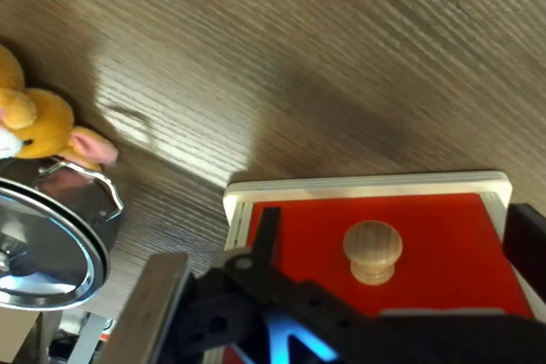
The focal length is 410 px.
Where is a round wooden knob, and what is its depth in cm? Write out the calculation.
Pixel: (373, 248)
Opposite edges: (372, 220), (372, 285)
Apparent size = 285 - 220 = 65 px
Physical size ≈ 2.7 cm
Depth = focal length * physical size / apparent size = 410 * 2.7 / 65 = 17.0 cm
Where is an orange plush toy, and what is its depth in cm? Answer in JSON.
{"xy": [46, 121], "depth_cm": 17.5}
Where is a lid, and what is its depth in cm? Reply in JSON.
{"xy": [28, 242], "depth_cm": 20.8}
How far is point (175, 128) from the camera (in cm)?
20.5
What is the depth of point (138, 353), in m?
0.082
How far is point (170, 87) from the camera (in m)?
0.191
